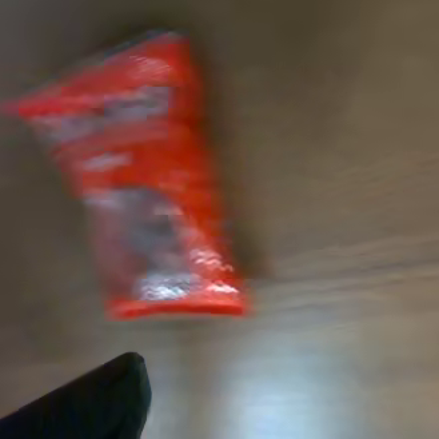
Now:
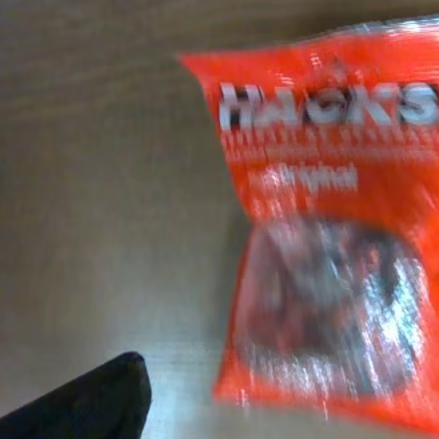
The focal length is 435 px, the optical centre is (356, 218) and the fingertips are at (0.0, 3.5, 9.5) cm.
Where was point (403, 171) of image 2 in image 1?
[154, 147]
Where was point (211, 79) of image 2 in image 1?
[32, 115]
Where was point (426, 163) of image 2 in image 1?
[165, 139]
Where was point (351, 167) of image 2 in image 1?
[126, 152]
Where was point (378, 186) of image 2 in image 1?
[145, 160]
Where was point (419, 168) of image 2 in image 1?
[162, 143]
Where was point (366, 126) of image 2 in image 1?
[124, 125]
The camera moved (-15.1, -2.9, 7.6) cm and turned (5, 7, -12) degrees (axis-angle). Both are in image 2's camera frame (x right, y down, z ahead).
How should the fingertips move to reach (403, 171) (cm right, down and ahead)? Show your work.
Match in image 1: (154, 147)
Lens distortion: small
With the camera's turn undone = (154, 147) rotated by (-5, -7, 12) degrees = (106, 134)
Disparity in x = 106 - 403 = -297 px
Pixels from centre = 106 - 356 = -250 px
Depth = (focal length × move right - pixels from centre × move ahead) / disparity = (435 × (-15.1) - (-250) × 7.6) / (-297) = (-6568.5 - (-1900)) / (-297) = -4668.5 / (-297) = 15.7 cm
Right of the camera = (x - centre x) × depth / focal length = (403 - 356) × 15.7 / 435 = 1.7 cm
Down from the camera = (y - centre y) × depth / focal length = (171 - 218) × 15.7 / 435 = -1.7 cm
From the fingertips = (right, down, depth) - fingertips = (1.7, -1.7, 15.7) - (0.0, 3.5, 9.5) = (1.7, -5.2, 6.2) cm
If I closed now, would that point be between the fingertips? no
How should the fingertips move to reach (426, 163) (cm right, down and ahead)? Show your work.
Match in image 1: (165, 139)
Lens distortion: small
With the camera's turn undone = (165, 139) rotated by (-5, -7, 12) degrees = (120, 129)
Disparity in x = 120 - 426 = -306 px
Pixels from centre = 120 - 356 = -236 px
Depth = (focal length × move right - pixels from centre × move ahead) / disparity = (435 × (-15.1) - (-236) × 7.6) / (-306) = (-6568.5 - (-1793.6)) / (-306) = -4774.9 / (-306) = 15.6 cm
Right of the camera = (x - centre x) × depth / focal length = (426 - 356) × 15.6 / 435 = 2.5 cm
Down from the camera = (y - centre y) × depth / focal length = (163 - 218) × 15.6 / 435 = -2.0 cm
From the fingertips = (right, down, depth) - fingertips = (2.5, -2.0, 15.6) - (0.0, 3.5, 9.5) = (2.5, -5.5, 6.1) cm
If I closed now, would that point be between the fingertips? no
